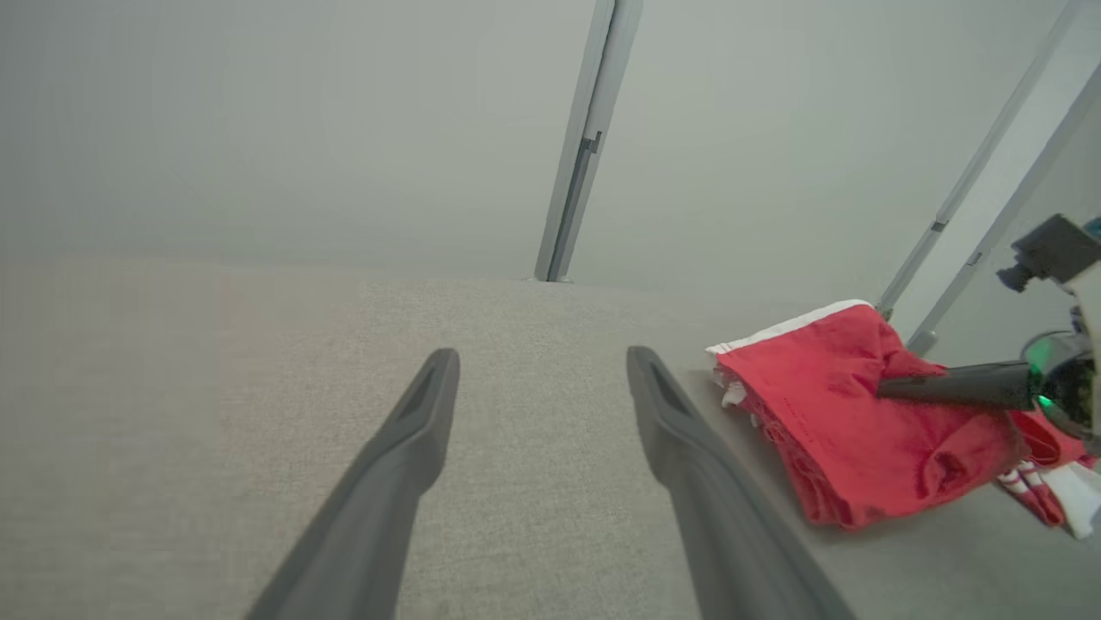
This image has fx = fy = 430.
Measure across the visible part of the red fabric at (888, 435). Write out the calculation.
True size ≈ 13.4 cm
Endpoints: (823, 318), (928, 507)
Size in the image = √((928 - 823)² + (507 - 318)²) = 216 px
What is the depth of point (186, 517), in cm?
16.5
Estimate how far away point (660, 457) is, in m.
0.081
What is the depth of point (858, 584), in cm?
21.3
